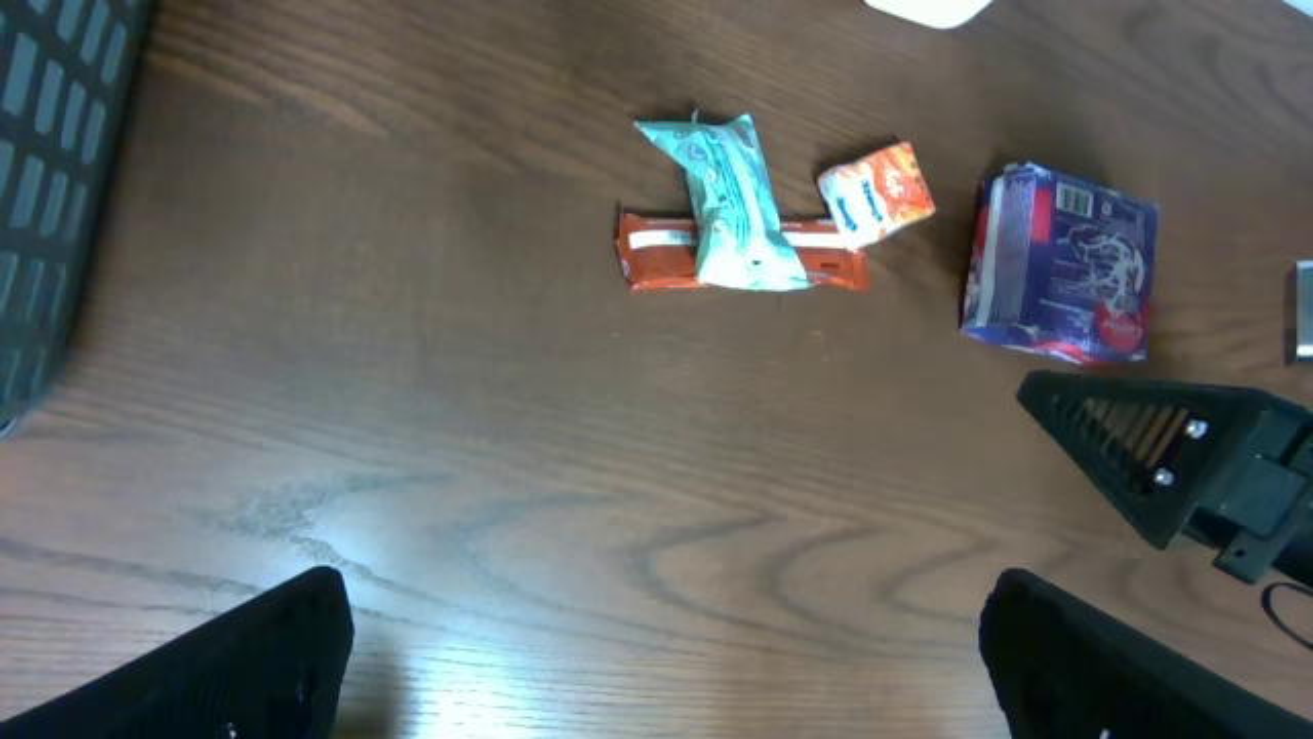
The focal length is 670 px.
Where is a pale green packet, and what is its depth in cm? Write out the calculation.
Location: (749, 259)
Endpoints: (693, 120), (753, 289)
Apparent size = sqrt((753 - 693)**2 + (289 - 120)**2) = 179 px
Real size ~ 10.6 cm
Distance = focal length * real size / apparent size = 670 * 10.6 / 179 = 39.7 cm
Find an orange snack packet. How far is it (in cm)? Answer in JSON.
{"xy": [653, 239], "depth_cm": 40.1}
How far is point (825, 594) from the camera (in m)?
0.465
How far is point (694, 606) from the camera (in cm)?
43.4
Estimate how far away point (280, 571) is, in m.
0.357
